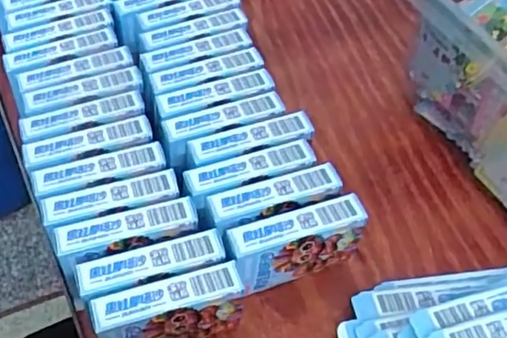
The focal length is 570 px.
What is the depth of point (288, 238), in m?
0.374
